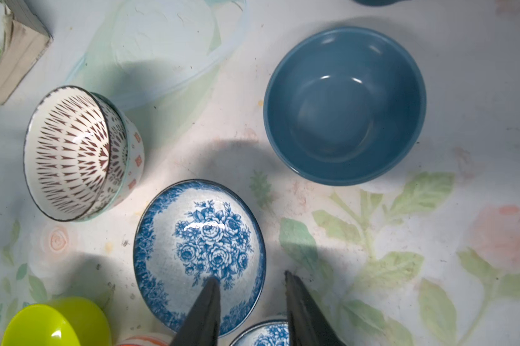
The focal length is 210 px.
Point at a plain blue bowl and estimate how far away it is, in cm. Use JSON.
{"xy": [346, 100], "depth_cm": 20.1}
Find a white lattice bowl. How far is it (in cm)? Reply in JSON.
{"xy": [83, 143], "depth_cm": 23.4}
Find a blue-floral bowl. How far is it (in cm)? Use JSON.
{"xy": [198, 238], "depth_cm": 20.8}
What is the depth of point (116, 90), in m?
0.28
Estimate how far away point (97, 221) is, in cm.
26.8
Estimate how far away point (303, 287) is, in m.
0.08
